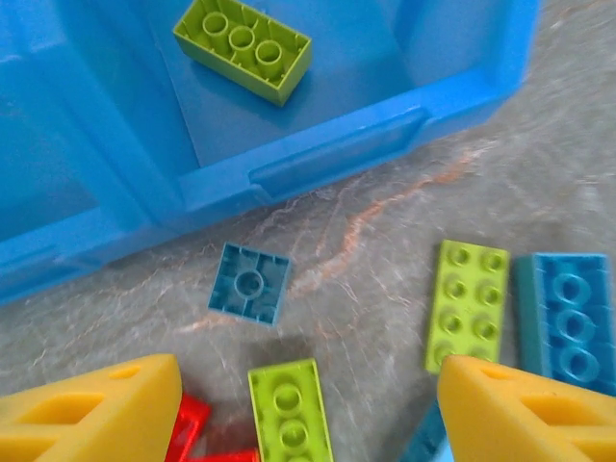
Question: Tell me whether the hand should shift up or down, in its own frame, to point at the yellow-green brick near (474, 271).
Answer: down

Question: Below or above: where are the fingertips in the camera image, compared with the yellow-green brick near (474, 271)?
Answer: below

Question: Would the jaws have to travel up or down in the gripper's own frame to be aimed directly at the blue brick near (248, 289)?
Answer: down

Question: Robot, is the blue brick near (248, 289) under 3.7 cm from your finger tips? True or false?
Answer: false

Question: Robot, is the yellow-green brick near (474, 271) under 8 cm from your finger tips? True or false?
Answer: false

